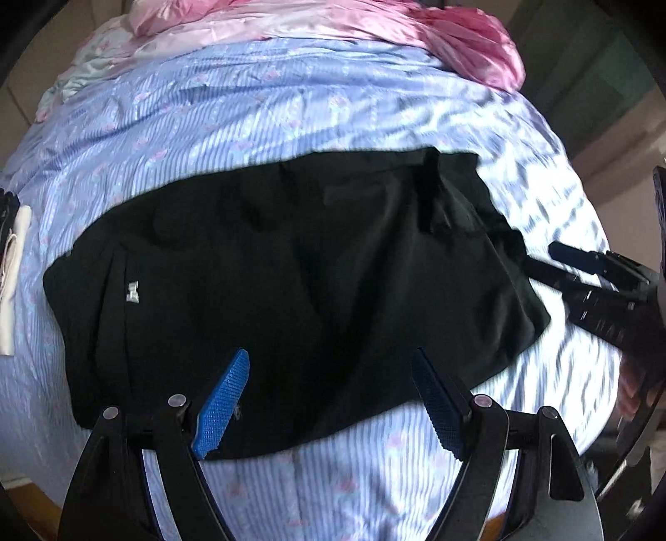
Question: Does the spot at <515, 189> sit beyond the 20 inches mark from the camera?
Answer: No

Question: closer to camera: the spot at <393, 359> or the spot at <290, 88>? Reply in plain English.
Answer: The spot at <393, 359>, by the look of it.

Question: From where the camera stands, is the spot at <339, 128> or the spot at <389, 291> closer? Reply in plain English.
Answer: Pretty sure it's the spot at <389, 291>.

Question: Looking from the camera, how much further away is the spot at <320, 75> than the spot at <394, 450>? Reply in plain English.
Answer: Estimated 3.1 inches.

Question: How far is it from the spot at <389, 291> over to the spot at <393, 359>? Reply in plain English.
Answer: My estimate is 2.2 inches.

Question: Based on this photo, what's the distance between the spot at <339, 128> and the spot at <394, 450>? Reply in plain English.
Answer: Around 14.0 inches.

